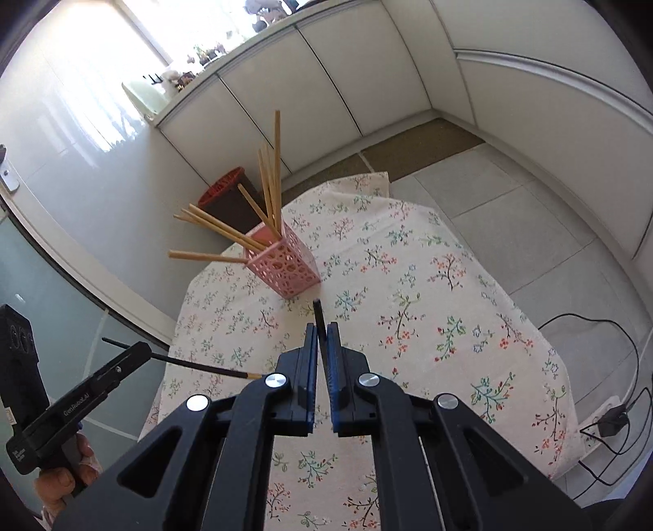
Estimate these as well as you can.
Judging by eye, the spot at <472, 103> is 63.0 cm from the camera.
Judging by eye, the spot at <402, 211> is 39.3 cm from the camera.
Judging by eye, the spot at <375, 166> is 102.1 cm from the camera.
Judging by eye, the spot at <380, 144> is 111.9 cm from the camera.
Judging by eye, the spot at <338, 157> is 118.9 cm from the camera.
Judging by eye, the spot at <413, 137> is 102.8 cm from the camera.
Looking through the camera, the spot at <116, 188> is about 62.2 cm away.
